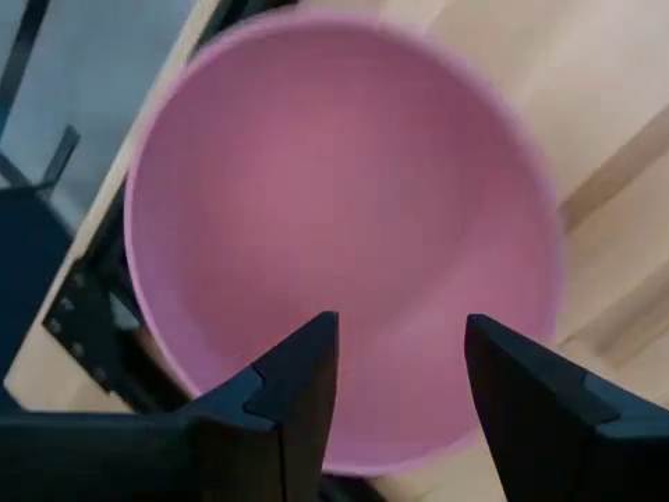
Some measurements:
- pixel x=552, y=382 to pixel x=353, y=109 dist (metres): 0.136
- nearer the camera, pixel x=261, y=240 or pixel x=32, y=176: pixel x=261, y=240
- pixel x=393, y=56 vs pixel x=29, y=283 nearer camera: pixel x=393, y=56
